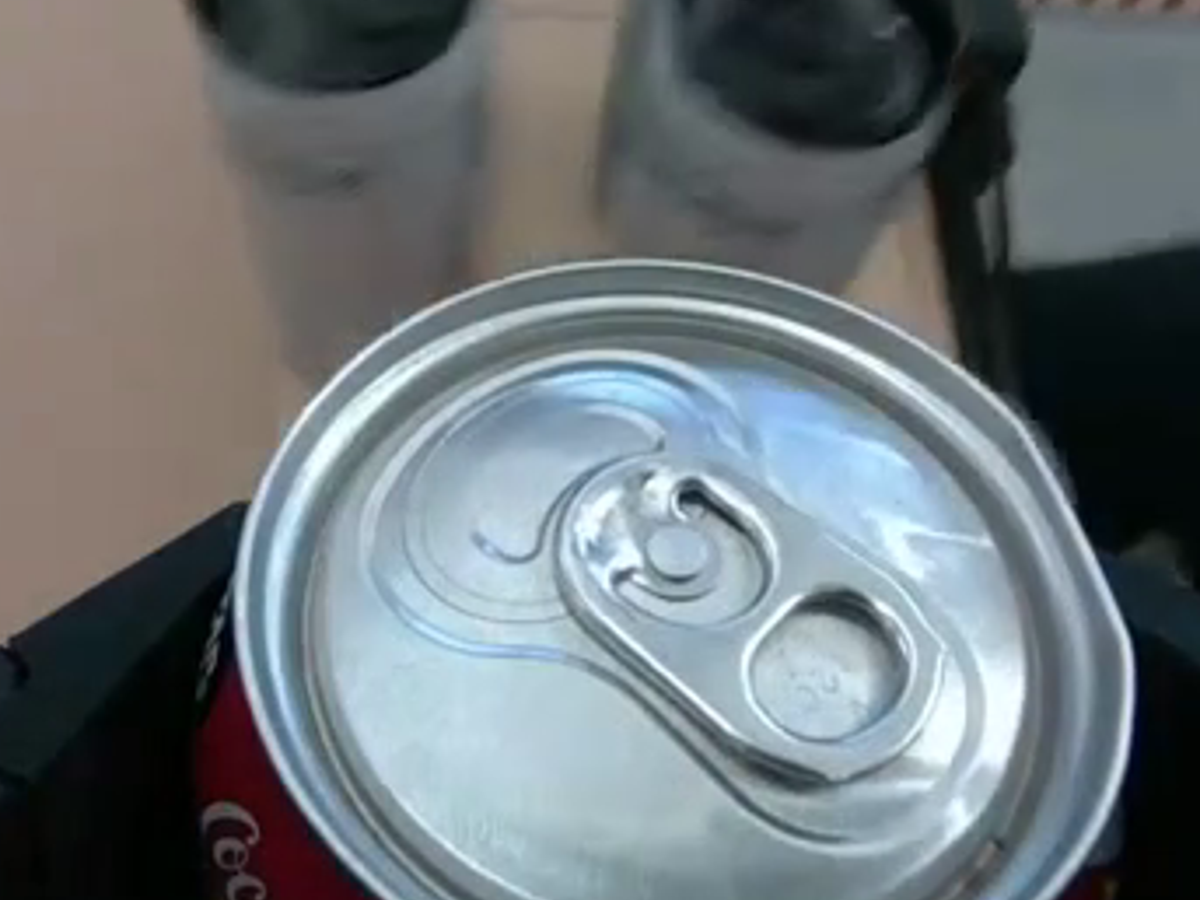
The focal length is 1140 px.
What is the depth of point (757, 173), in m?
0.212
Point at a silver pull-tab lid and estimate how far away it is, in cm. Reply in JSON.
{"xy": [750, 611], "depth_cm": 7.7}
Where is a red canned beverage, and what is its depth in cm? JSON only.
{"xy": [669, 681], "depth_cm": 7.4}
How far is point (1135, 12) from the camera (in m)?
1.598
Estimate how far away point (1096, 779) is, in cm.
7.1
